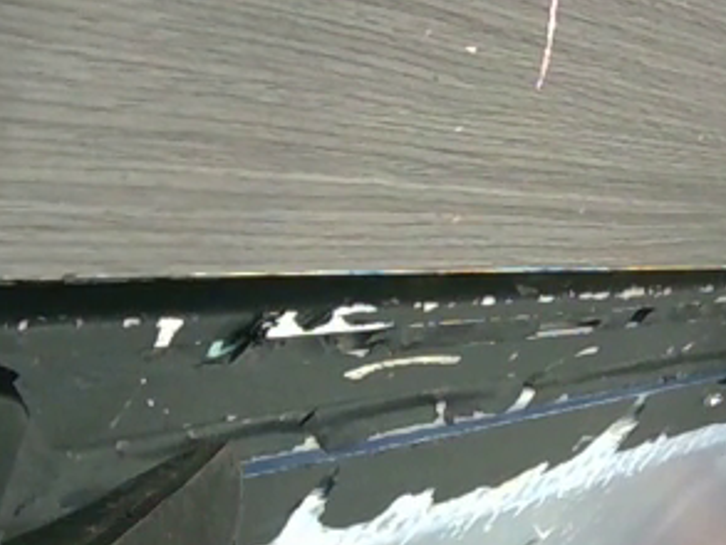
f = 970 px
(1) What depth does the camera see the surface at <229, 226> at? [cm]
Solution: 22.6 centimeters
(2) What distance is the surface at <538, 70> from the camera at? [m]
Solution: 0.250 meters
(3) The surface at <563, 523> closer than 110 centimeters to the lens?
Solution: yes
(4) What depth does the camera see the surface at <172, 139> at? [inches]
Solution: 8.0 inches
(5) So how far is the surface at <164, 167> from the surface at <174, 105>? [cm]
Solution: 1.4 centimeters
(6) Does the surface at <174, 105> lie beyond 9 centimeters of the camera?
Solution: yes
